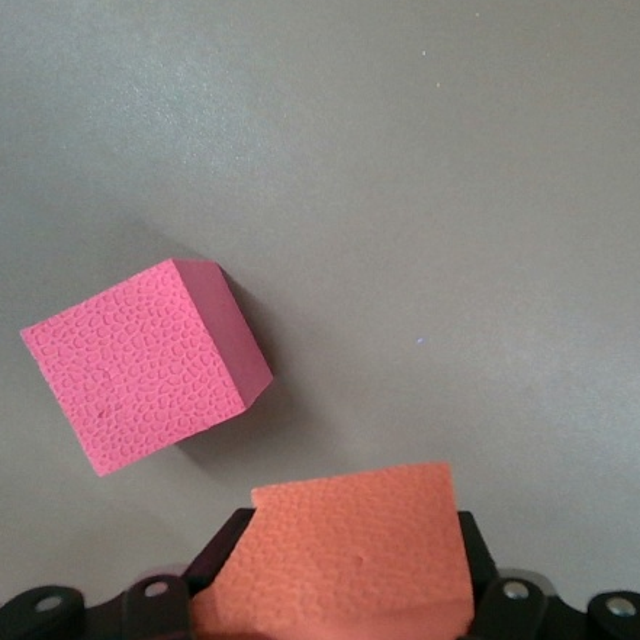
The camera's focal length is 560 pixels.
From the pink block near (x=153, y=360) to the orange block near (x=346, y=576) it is 121 millimetres.
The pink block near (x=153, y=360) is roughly 79 millimetres across.
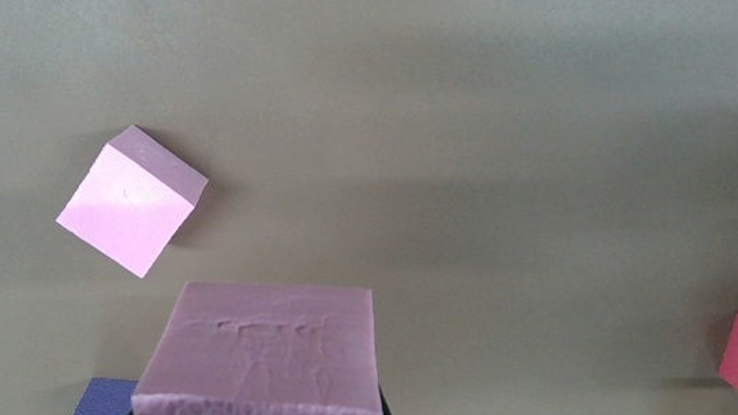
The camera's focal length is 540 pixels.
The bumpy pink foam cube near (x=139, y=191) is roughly 60 millimetres across.
